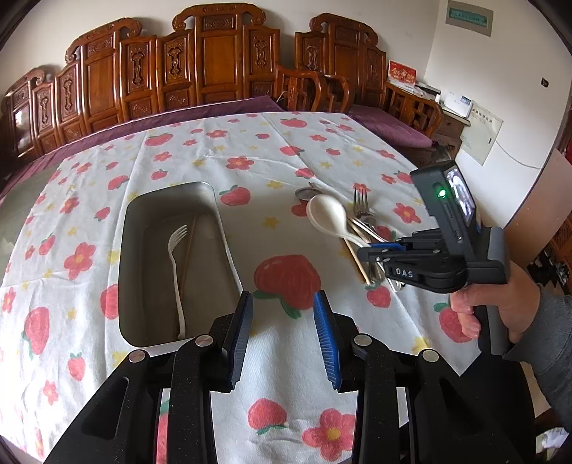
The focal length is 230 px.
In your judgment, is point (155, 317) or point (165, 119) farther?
point (165, 119)

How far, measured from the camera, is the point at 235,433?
0.142 m

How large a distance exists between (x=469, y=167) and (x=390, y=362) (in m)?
1.993

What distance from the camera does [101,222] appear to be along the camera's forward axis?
0.295 m

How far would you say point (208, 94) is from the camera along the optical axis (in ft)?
3.478

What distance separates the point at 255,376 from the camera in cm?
18.5

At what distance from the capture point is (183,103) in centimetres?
104.0

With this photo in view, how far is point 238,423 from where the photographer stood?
150 millimetres

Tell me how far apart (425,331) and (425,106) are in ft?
4.660

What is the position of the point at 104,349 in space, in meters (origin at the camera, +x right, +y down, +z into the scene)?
(-0.204, 0.130, 0.170)

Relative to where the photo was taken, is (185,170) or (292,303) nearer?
(292,303)

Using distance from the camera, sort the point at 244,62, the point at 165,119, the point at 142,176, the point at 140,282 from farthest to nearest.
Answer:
the point at 244,62 → the point at 165,119 → the point at 142,176 → the point at 140,282

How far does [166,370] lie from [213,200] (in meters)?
0.247

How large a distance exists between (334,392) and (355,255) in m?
0.176

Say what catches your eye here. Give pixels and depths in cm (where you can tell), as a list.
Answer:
- grey sleeve (556,344)
- steel tray (136,255): 24.6 cm
- chopstick (189,244): 28.4 cm
- white plastic fork (178,300): 21.1 cm

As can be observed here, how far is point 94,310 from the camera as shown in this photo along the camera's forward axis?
0.648 feet

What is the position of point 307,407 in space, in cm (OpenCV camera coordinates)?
(2.1, 16.3, 16.7)

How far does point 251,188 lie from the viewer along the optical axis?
0.379 meters
